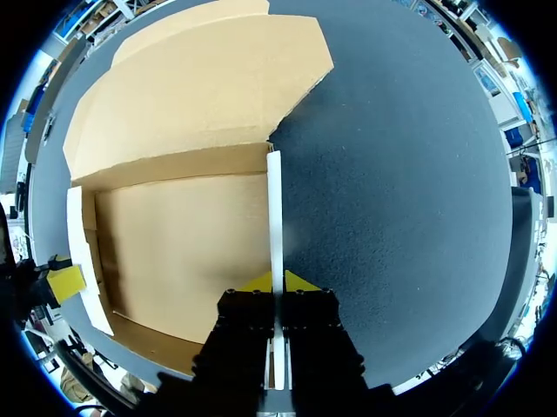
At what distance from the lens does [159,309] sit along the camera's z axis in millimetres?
114

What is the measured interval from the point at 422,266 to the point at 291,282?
0.12m

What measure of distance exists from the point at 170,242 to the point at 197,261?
2.6 cm

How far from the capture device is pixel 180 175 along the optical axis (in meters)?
0.11

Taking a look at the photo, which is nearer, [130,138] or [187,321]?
[130,138]

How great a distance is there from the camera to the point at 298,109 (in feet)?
0.39

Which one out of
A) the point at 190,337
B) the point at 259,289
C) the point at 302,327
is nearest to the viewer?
the point at 302,327

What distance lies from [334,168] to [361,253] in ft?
0.20

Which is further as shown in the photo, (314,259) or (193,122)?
(314,259)

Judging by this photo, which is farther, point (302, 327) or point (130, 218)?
point (130, 218)

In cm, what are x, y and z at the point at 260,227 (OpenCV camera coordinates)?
(-1.2, 1.1, 11.4)

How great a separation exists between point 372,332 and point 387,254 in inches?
2.79

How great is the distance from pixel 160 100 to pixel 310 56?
0.299ft

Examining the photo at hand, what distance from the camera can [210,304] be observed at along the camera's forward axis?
11.4cm

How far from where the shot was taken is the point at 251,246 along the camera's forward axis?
0.373ft

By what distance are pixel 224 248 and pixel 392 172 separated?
131 mm

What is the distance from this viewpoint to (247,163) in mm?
107

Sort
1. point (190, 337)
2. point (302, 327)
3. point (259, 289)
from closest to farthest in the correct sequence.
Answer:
point (302, 327) → point (259, 289) → point (190, 337)

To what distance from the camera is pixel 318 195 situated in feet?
0.38

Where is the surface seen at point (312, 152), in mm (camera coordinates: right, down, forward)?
(21, -38, 117)

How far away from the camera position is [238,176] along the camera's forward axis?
0.12m

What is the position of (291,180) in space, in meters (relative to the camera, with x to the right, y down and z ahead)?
(0.007, -0.018, 0.117)

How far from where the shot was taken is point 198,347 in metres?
0.11
